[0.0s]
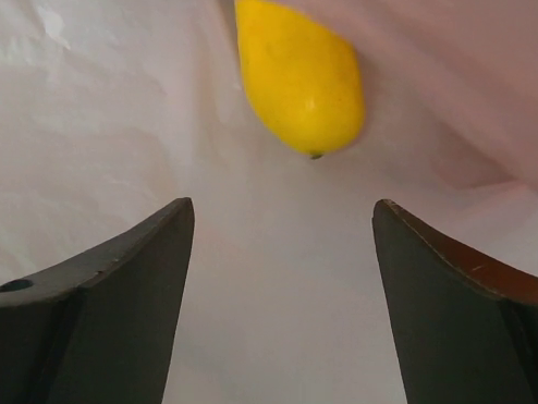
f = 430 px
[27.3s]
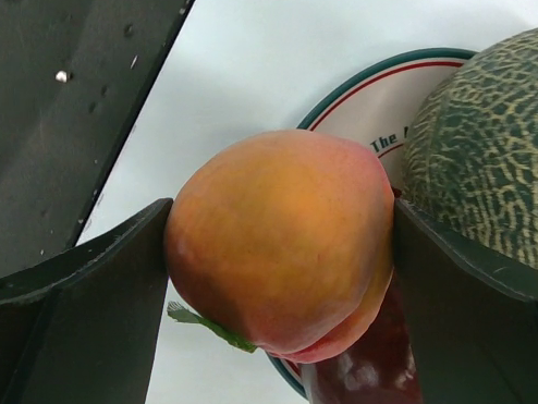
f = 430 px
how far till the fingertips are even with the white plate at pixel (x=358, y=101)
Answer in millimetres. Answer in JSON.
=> {"result_mm": 64}
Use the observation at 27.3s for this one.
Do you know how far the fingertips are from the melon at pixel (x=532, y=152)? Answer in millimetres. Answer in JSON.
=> {"result_mm": 82}
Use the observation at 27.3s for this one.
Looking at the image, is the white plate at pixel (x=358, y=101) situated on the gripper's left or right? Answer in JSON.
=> {"result": "right"}
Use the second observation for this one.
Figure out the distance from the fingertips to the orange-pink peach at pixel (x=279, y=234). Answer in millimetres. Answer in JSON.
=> {"result_mm": 52}
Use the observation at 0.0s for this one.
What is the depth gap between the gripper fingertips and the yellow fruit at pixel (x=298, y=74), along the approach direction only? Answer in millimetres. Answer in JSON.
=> {"result_mm": 87}
